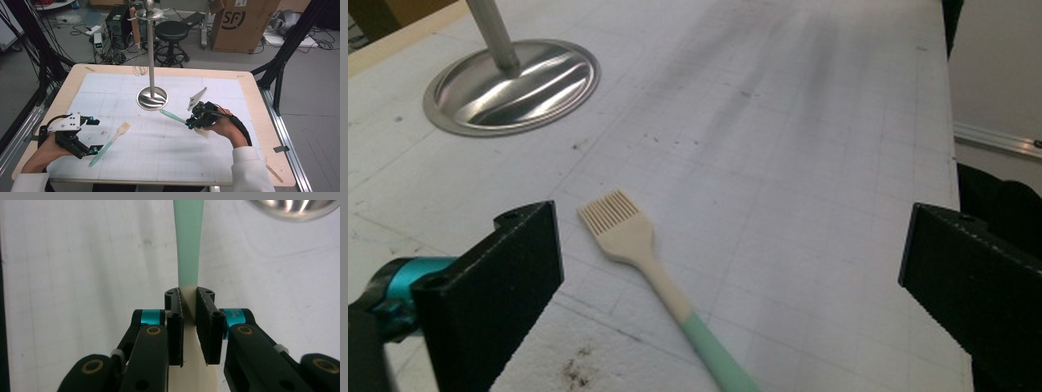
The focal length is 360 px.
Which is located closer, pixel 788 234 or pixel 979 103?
pixel 788 234

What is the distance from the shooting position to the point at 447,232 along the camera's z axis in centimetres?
21.3

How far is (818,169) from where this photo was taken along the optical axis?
9.72 inches

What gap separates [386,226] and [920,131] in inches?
14.68

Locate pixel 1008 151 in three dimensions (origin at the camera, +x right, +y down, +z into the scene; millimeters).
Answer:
(1006, -143, 1133)

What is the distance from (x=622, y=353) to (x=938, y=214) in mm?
145

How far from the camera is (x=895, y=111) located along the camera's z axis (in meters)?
0.287

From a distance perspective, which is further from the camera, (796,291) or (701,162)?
(701,162)

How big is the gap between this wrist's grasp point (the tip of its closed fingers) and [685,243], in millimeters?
98

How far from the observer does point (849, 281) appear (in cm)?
19.3

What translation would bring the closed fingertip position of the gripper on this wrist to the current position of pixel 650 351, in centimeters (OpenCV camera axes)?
(-3.1, 6.8, 5.6)

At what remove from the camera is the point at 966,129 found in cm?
118.6

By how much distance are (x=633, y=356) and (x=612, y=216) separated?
83 mm

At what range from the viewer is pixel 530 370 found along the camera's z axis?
0.539ft

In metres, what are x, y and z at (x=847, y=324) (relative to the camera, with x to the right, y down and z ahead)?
(0.077, 0.065, 0.178)

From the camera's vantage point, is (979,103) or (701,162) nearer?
(701,162)

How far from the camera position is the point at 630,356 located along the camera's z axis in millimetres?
168

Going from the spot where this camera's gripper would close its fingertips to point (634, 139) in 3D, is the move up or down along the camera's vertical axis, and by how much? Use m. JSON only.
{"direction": "up", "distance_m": 0.049}

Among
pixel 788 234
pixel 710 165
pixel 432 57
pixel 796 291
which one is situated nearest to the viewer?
pixel 796 291

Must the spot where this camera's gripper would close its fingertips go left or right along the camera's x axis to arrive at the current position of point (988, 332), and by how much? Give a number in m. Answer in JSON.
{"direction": "right", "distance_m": 0.049}

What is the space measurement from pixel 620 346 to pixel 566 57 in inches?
10.64

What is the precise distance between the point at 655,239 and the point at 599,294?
0.145 feet

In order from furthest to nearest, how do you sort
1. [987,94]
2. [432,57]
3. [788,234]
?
[987,94] → [432,57] → [788,234]

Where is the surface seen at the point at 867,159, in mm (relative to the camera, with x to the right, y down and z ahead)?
(123, -26, 253)

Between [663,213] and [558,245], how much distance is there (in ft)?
0.419

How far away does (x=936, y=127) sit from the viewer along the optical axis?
0.275 meters

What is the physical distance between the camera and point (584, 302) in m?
0.185
